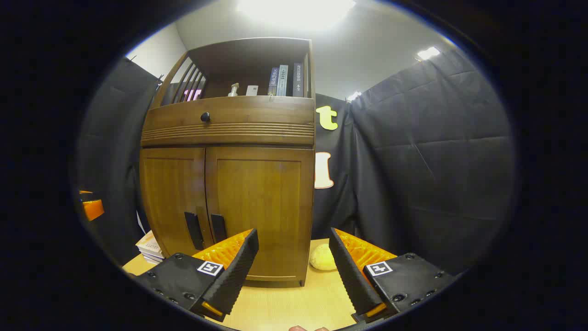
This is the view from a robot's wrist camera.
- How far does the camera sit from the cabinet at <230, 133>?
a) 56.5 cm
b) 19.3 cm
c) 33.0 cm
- c)
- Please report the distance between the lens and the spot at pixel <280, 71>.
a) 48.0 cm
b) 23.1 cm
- a)
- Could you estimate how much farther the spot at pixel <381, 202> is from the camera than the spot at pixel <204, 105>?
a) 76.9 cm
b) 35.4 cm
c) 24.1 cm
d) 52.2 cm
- d)
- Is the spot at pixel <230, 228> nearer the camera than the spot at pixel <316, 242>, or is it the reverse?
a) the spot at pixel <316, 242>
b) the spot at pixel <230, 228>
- b)
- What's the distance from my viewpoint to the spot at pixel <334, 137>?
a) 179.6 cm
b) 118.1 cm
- b)
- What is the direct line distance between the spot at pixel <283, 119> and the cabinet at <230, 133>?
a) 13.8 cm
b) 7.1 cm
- a)
